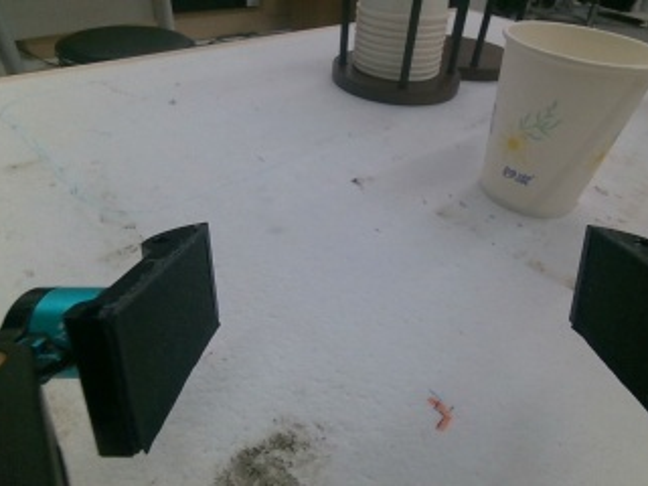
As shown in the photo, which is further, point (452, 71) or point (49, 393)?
point (452, 71)

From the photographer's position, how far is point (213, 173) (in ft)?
0.790

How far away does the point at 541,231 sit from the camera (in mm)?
213

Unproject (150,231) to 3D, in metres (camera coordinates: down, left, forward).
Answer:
(-0.005, 0.076, 0.200)

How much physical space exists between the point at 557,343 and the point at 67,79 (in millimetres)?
359

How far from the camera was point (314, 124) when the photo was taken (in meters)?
0.295

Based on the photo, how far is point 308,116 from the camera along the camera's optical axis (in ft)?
1.004

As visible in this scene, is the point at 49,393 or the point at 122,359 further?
the point at 49,393

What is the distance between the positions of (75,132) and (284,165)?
127 millimetres

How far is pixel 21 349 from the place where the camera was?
64 millimetres

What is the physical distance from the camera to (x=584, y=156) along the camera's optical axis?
197mm

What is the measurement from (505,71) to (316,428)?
173 mm

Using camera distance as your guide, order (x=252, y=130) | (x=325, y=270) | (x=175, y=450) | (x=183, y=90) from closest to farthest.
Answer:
(x=175, y=450)
(x=325, y=270)
(x=252, y=130)
(x=183, y=90)

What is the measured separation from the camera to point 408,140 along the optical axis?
0.934ft

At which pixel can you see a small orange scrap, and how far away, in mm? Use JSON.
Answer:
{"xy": [440, 412], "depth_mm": 135}

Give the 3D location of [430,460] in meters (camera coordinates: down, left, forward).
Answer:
(0.062, -0.031, 0.123)

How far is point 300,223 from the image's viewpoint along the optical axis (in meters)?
0.209

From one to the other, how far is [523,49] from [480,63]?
23.0 centimetres
